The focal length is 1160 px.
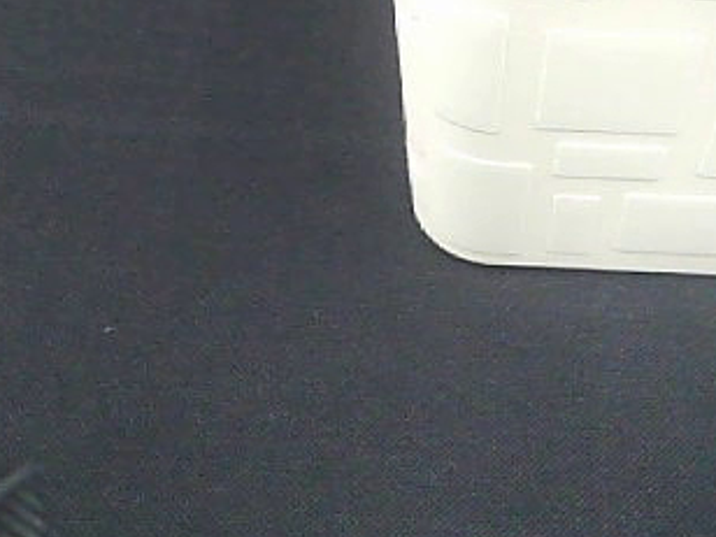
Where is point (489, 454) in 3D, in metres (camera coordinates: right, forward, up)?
(0.042, 0.370, -0.060)

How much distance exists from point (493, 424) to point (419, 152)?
9.4cm

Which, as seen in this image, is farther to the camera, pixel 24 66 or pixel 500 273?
pixel 24 66

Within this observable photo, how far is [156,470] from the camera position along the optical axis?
1.222 ft

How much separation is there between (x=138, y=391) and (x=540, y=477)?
0.133m

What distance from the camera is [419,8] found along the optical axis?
33.4cm

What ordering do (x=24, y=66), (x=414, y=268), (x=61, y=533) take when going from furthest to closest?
(x=24, y=66) > (x=414, y=268) > (x=61, y=533)

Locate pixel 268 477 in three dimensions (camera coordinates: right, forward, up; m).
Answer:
(-0.027, 0.369, -0.065)

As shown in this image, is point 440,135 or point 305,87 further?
point 305,87

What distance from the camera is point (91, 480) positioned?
372mm

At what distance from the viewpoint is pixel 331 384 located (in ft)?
1.273

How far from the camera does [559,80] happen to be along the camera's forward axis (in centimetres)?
33.6

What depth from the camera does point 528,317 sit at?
401 millimetres

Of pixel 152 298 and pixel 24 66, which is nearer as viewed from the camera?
pixel 152 298

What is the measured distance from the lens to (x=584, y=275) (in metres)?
0.411

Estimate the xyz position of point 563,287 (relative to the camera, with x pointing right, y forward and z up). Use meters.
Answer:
(0.073, 0.408, -0.007)

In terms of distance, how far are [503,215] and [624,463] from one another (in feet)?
0.301

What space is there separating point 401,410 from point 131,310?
10.0cm

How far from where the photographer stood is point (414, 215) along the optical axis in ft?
1.412

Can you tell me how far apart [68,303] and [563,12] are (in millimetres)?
200

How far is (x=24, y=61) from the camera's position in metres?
0.484

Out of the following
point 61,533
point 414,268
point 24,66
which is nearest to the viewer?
point 61,533

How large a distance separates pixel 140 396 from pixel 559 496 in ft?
0.455
